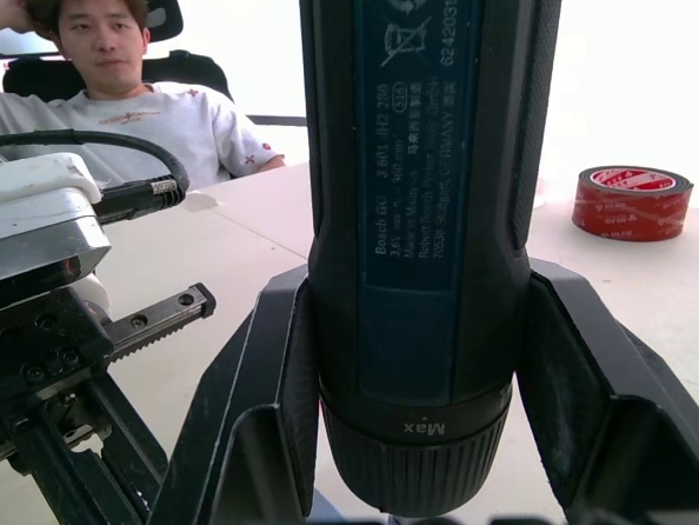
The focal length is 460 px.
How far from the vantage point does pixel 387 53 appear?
0.059m

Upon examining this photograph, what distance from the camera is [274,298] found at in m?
0.078

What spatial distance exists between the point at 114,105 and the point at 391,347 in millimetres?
1013

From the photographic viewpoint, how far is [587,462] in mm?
60

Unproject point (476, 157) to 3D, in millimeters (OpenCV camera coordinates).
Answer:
(17, -14, 61)

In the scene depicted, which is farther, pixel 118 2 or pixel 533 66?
pixel 118 2

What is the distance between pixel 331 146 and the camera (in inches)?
2.56

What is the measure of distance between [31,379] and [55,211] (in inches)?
2.06

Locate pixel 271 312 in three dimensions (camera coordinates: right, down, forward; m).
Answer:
(-0.013, 0.008, 0.074)

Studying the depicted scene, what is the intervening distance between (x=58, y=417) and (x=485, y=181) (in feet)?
0.478

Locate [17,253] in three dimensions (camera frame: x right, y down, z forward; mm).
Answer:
(-83, -2, 114)

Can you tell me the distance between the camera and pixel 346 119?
2.47 inches

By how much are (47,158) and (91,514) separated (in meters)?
0.096

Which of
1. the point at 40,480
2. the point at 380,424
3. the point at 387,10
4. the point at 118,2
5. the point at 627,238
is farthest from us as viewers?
the point at 118,2

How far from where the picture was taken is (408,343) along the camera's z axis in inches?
2.84

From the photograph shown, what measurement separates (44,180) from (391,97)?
102 millimetres

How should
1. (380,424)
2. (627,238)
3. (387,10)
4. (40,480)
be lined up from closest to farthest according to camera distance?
(387,10), (380,424), (40,480), (627,238)

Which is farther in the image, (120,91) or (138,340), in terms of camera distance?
(120,91)

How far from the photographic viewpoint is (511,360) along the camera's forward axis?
77 mm

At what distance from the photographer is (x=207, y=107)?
0.973 meters

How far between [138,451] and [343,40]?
0.128 meters

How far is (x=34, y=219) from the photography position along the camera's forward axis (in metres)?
0.116
